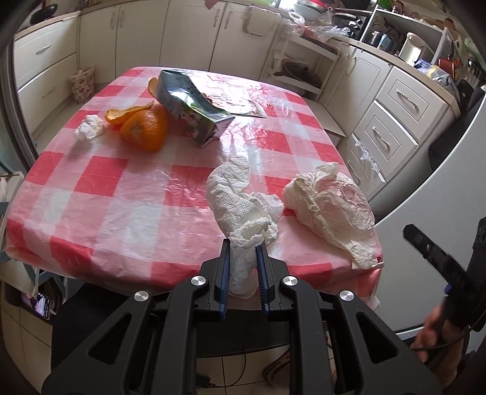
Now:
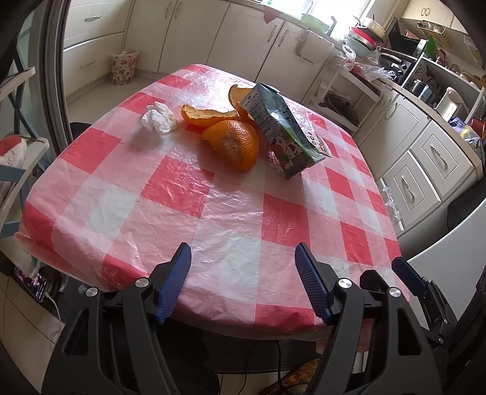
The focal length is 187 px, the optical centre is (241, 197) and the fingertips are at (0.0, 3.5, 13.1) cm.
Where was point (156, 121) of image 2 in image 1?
[82, 131]
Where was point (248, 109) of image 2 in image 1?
[157, 96]
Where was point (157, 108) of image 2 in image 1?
[86, 120]
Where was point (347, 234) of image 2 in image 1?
[275, 187]
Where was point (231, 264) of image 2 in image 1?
[134, 229]
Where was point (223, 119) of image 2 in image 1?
[135, 112]
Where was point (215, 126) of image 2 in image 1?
[128, 120]
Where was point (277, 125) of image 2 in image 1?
[178, 101]
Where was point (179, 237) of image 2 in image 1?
[97, 214]
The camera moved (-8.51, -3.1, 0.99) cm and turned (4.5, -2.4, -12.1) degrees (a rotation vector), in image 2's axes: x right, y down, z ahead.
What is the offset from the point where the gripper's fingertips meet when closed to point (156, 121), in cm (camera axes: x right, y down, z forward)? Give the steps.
Match in image 1: (82, 131)
Lens distortion: too large to triangulate
Estimated depth: about 16.8 cm
Right of the camera: about -8.8 cm
Down from the camera: about -7.9 cm
Offset = (right, down, depth) - fingertips = (-8.8, -7.9, 16.8) - (0.0, 3.5, 13.1) = (-8.8, -11.4, 3.7) cm
Is that point where the fingertips would close? no
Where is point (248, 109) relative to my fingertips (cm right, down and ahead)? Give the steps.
Match in image 1: (157, 96)
Lens distortion: too large to triangulate
Estimated depth: about 21.7 cm
Right of the camera: about 0.9 cm
Down from the camera: about -11.1 cm
Offset = (right, down, depth) - fingertips = (0.9, -11.1, 21.7) - (0.0, 3.5, 13.1) = (0.9, -14.6, 8.6) cm
Is that point where the fingertips would close? no
